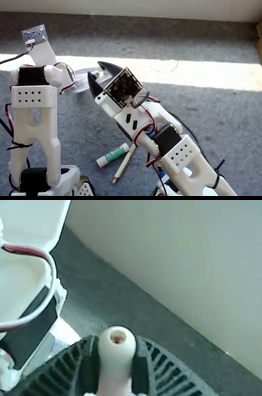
the point at x=221, y=311 z-depth:
51.7 cm.
the white marker at x=115, y=381 z-depth:
12.5 cm.
the point at x=109, y=225 z-depth:
63.6 cm.
the point at x=63, y=310 z-depth:
51.6 cm.
the point at x=254, y=273 z-depth:
46.4 cm.
the point at x=214, y=209 z-depth:
47.8 cm.
closer to camera (the point at x=73, y=271 vs the point at x=9, y=284):
The point at x=9, y=284.
